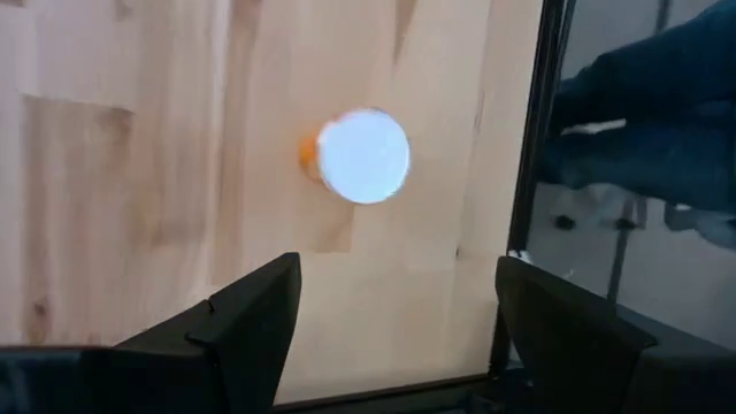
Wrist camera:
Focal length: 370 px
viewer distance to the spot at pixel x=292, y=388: 0.255 meters
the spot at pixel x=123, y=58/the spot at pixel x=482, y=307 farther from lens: the spot at pixel x=482, y=307
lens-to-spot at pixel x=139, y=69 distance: 0.193 meters
